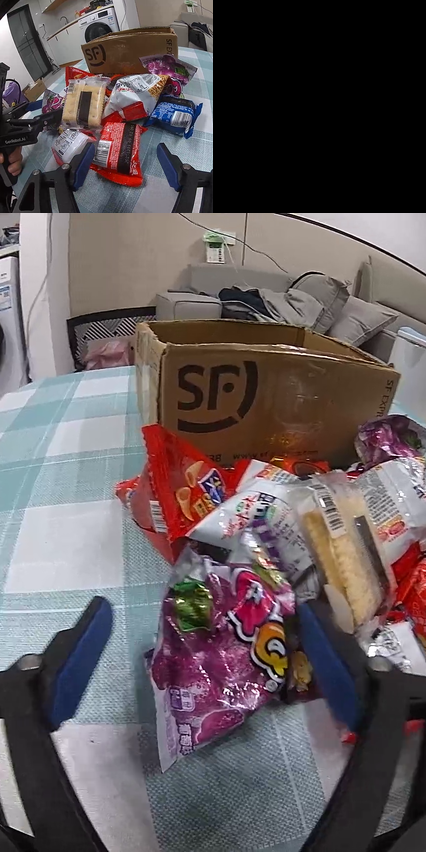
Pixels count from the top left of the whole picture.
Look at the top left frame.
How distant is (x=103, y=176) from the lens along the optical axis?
0.416 ft

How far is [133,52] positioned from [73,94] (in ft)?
0.46

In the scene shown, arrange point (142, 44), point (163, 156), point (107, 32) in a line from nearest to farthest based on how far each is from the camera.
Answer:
1. point (163, 156)
2. point (142, 44)
3. point (107, 32)

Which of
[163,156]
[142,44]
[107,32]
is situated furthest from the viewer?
[107,32]

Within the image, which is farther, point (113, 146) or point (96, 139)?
point (96, 139)

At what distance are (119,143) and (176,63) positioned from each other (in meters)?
0.15

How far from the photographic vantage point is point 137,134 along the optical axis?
12.7cm

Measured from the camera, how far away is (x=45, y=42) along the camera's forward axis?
2.21 m

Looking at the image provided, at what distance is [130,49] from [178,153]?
0.20 meters

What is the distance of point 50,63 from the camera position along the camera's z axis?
2.56 metres

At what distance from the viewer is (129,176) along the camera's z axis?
0.11 meters

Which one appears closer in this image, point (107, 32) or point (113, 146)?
point (113, 146)

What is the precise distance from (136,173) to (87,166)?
5.6cm

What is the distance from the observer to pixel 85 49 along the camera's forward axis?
24.4 centimetres

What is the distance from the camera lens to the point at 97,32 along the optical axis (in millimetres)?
1471

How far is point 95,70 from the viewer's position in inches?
11.17

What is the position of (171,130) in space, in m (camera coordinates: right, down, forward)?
(0.089, 0.033, 0.131)

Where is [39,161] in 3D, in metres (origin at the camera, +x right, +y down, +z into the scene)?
(-0.147, 0.107, 0.179)

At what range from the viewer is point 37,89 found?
137.2 centimetres

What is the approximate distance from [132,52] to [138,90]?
0.10 metres

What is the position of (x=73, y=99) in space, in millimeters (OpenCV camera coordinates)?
(-54, -12, 173)

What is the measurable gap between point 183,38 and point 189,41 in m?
0.09

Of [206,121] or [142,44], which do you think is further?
[142,44]
